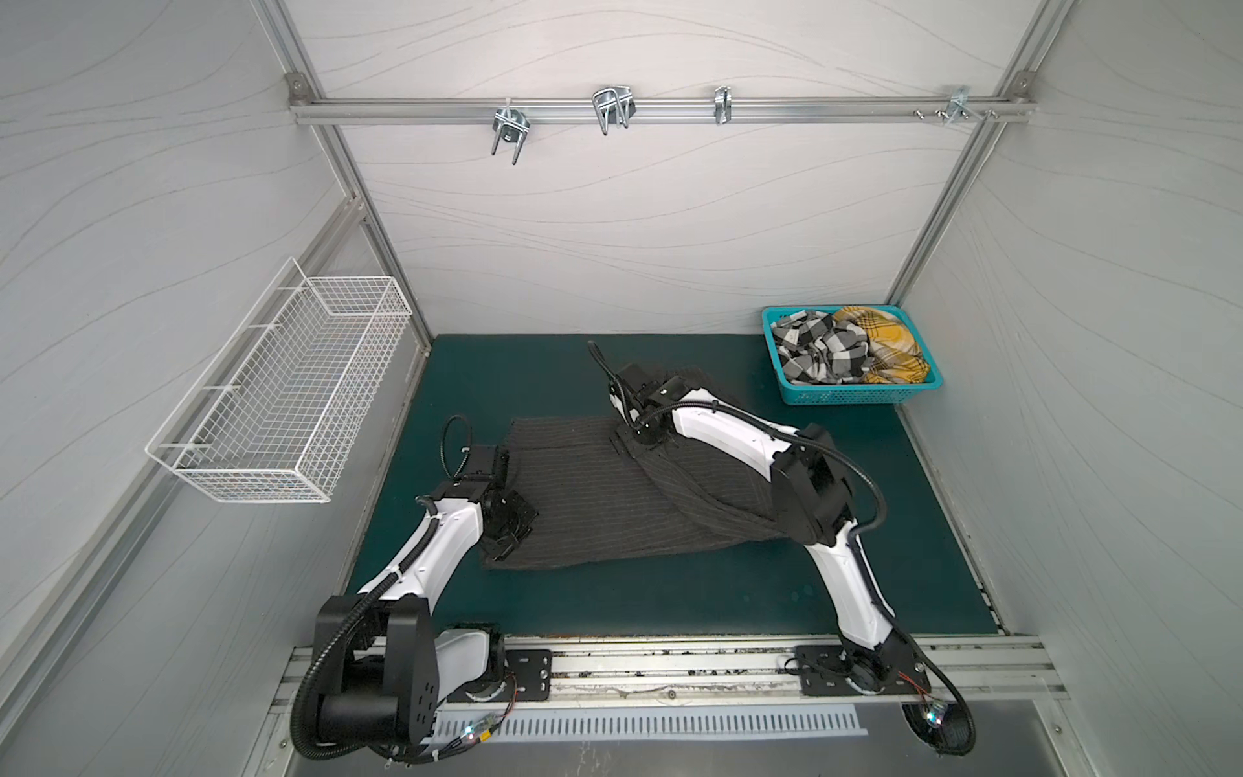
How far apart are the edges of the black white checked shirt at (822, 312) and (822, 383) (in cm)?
16.4
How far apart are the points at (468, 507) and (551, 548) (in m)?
0.332
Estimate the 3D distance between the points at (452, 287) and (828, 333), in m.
0.896
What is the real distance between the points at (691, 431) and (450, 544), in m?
0.345
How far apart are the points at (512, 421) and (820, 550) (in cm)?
71.0
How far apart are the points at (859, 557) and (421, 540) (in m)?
0.532
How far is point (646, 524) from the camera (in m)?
0.909
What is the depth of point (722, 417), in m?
0.656
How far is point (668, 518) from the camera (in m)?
0.919
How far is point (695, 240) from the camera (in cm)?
105.6
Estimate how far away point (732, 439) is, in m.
0.624
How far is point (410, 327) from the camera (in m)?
1.210
